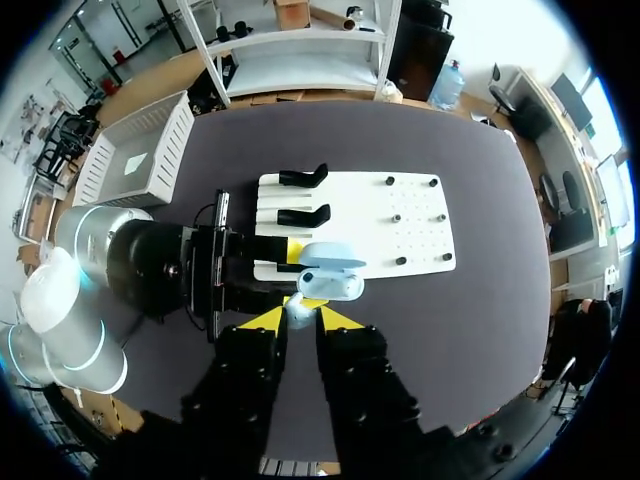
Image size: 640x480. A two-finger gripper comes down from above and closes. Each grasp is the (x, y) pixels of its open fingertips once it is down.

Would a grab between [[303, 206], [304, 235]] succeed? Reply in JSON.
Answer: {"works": true}

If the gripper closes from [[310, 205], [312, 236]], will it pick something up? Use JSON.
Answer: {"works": true}

